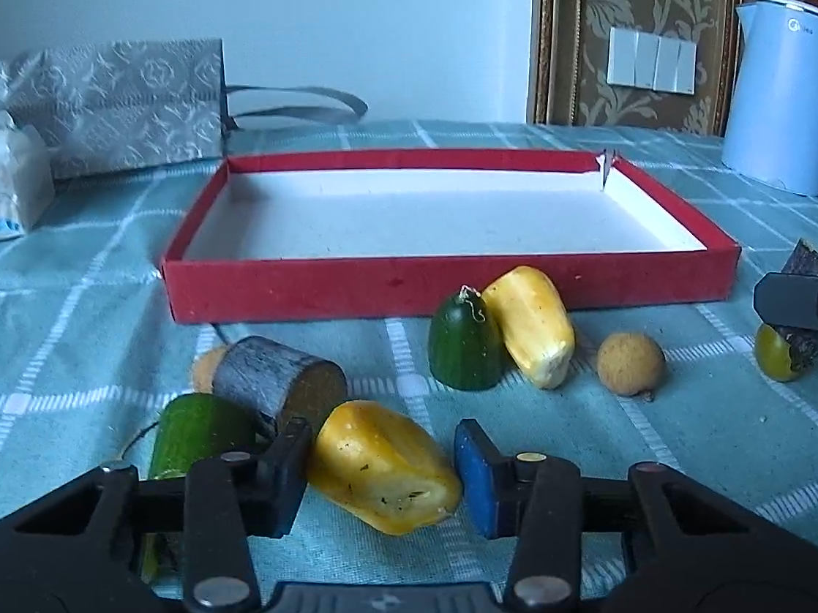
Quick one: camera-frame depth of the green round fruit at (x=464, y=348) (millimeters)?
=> about 209 mm
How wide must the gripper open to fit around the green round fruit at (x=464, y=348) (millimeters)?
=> about 29 mm
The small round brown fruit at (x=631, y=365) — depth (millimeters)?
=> about 206 mm
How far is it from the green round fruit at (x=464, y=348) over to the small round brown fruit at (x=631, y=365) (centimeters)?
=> about 7 cm
